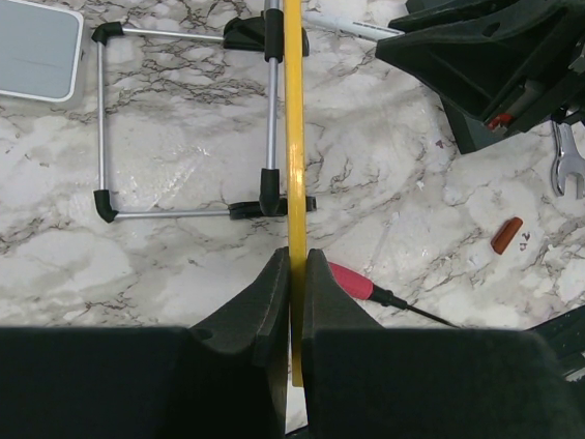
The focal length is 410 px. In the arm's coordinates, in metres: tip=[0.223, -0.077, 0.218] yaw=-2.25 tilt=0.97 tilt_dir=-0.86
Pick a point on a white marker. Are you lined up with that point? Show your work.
White marker: at (360, 30)
Going straight down, the gripper lands at: (250, 246)
Error right in the picture ≈ 0.058 m
Error up in the picture ≈ 0.140 m
Picture right, in the arm's axes = (cos(yaw), sin(yaw)) = (cos(-2.25), sin(-2.25)) = (-0.628, -0.778)
Picture up, in the arm's axes = (-sin(yaw), cos(yaw)) = (0.778, -0.628)
Move = error right * picture right + error up * picture up = 0.058 * (-0.628, -0.778) + 0.140 * (0.778, -0.628) = (0.072, -0.133) m
New position = tip + move = (0.223, -0.077) + (0.072, -0.133) = (0.295, -0.210) m
Length of the move = sqrt(0.072^2 + (-0.133)^2) = 0.151 m
Lined up (within 0.02 m)? 0.151 >= 0.02, so no
